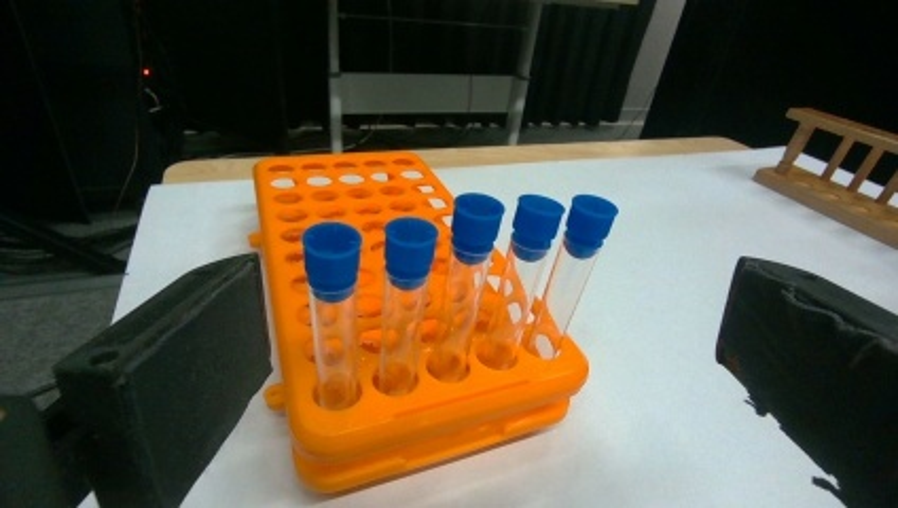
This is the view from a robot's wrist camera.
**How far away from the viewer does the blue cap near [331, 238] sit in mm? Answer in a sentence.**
It's 132 mm away.

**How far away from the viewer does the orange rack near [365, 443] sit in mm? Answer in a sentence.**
It's 162 mm away.

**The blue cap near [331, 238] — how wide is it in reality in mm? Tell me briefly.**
Something like 14 mm.

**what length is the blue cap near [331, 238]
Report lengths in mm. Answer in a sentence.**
I'd put the blue cap near [331, 238] at 23 mm.

